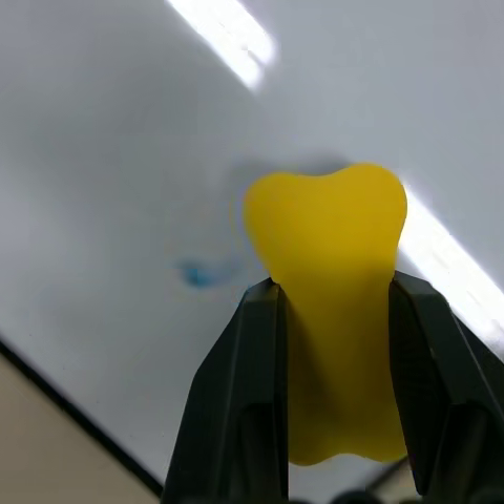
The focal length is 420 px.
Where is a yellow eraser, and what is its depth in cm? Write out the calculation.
Pixel: (324, 221)
Edges: (324, 176), (335, 455)
Apparent size = sqrt((335 - 324)^2 + (455 - 176)^2) = 279 px
Real size: about 6.2 cm
Distance from the camera = focal length * real size / apparent size = 420 * 6.2 / 279 = 9.3 cm
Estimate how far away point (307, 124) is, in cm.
10.5
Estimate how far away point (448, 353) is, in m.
0.067
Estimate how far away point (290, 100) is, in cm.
10.4
